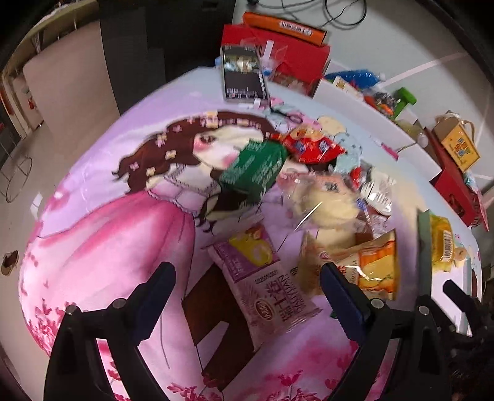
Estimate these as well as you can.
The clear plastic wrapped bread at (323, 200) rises 0.047 m from the tabletop.
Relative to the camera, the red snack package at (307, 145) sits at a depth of 0.202 m.
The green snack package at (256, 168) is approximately 0.048 m in width.
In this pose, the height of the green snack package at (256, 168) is 0.031 m.
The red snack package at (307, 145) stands 0.038 m high.
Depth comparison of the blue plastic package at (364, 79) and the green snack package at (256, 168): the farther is the blue plastic package.
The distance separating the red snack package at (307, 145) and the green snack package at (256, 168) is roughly 0.073 m.
